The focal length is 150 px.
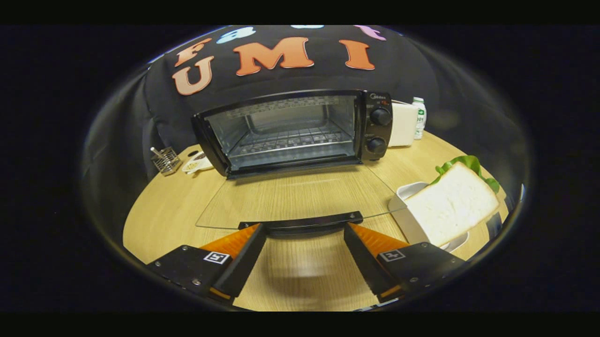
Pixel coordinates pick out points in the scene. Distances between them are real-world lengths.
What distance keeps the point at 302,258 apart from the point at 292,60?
2.683 ft

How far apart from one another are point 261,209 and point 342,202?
0.146m

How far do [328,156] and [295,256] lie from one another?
229 millimetres

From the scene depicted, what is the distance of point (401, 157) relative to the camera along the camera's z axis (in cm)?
33.8

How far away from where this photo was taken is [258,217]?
255mm

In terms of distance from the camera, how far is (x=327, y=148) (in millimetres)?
334

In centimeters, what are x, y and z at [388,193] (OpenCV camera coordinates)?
(15.8, 3.9, 25.4)

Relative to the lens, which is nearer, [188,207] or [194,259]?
[194,259]

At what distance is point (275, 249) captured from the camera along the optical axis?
20.2 centimetres

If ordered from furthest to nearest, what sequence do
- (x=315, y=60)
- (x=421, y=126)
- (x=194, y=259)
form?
(x=315, y=60)
(x=421, y=126)
(x=194, y=259)

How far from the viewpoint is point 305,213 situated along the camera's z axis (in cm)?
25.0

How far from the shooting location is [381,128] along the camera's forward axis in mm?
256

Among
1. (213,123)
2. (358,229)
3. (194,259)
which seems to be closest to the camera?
(194,259)

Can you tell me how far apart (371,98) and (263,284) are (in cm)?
37.8

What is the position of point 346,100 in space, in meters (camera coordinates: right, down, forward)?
(0.079, -0.158, 0.248)

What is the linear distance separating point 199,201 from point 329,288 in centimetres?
34.9

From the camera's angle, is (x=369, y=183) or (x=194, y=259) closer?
(x=194, y=259)

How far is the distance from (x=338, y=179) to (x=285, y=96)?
20.4 centimetres

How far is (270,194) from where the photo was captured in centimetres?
29.6

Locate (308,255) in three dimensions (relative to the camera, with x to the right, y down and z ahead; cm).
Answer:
(0.6, 13.2, 18.9)

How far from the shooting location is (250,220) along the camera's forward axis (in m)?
0.252

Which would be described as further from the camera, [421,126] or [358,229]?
[421,126]

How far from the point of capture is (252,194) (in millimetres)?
303
